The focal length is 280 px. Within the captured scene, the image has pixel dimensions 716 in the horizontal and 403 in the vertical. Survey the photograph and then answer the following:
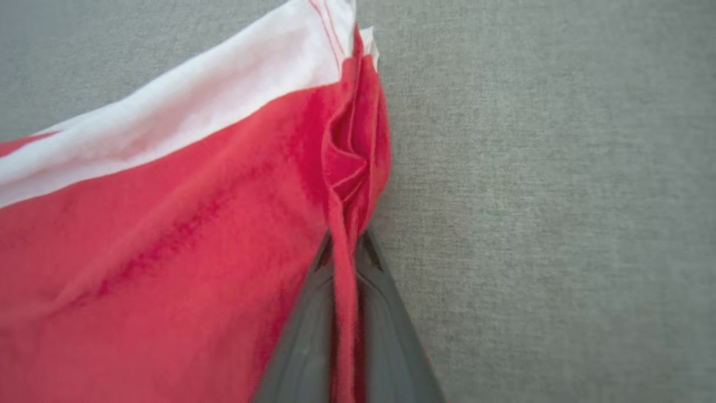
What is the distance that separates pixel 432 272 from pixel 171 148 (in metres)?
0.12

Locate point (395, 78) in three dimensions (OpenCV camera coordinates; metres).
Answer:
(0.015, -0.059, 0.111)

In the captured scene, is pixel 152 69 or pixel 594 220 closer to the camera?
pixel 594 220

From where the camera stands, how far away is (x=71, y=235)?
0.385 ft

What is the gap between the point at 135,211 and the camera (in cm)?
11.7

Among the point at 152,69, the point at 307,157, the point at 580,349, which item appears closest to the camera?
the point at 580,349

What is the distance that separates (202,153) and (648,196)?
16.8cm

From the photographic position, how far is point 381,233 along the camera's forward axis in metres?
0.10

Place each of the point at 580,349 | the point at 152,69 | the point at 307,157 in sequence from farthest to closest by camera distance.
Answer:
the point at 152,69 → the point at 307,157 → the point at 580,349

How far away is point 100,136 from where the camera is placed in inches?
4.72

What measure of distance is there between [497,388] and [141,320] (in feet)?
0.42

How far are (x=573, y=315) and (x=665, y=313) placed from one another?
27 mm

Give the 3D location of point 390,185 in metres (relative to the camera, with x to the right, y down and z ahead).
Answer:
(0.011, -0.014, 0.101)

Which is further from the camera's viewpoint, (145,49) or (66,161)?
(145,49)

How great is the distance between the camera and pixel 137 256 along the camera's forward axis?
108 mm

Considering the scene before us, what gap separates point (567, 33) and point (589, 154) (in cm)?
5.3

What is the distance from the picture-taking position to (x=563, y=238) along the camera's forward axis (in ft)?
0.29

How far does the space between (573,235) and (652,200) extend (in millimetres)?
29

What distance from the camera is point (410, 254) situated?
0.10 meters

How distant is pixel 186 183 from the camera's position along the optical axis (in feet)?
0.38

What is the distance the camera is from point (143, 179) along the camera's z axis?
0.12 meters

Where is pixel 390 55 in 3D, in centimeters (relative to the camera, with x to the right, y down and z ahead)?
(1.3, -7.0, 11.5)

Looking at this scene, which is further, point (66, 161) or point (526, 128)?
point (66, 161)
